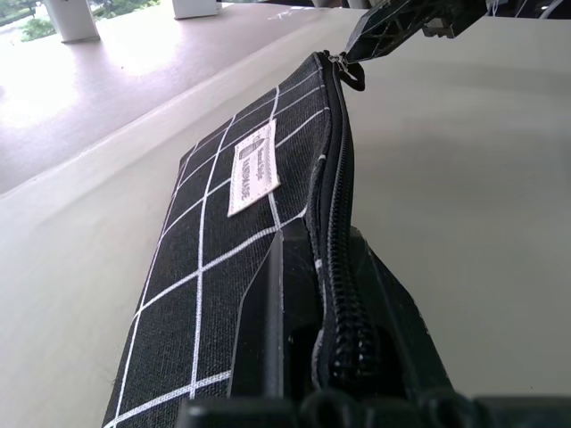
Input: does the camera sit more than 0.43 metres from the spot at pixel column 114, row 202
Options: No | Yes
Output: No
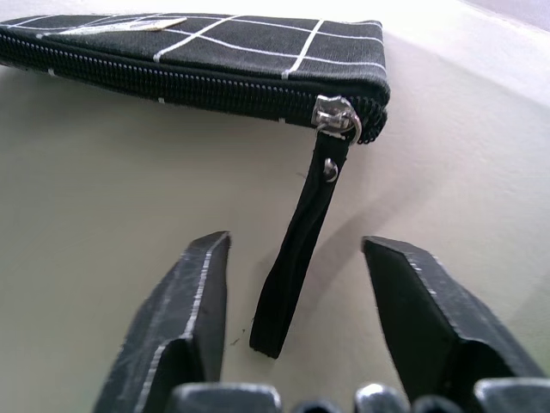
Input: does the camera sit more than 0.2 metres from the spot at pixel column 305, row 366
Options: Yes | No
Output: No
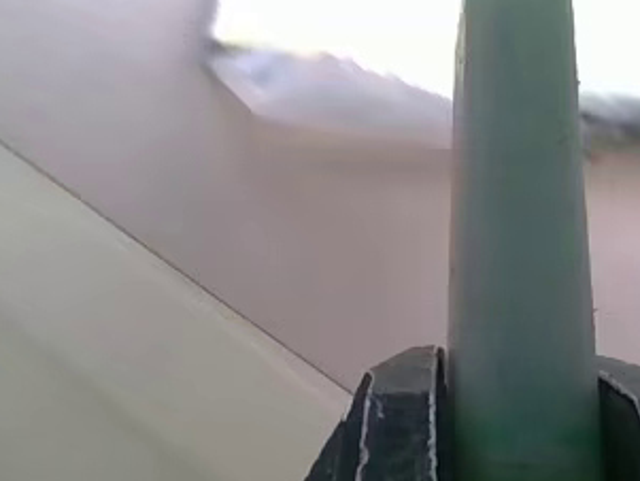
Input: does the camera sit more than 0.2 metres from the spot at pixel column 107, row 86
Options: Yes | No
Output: Yes
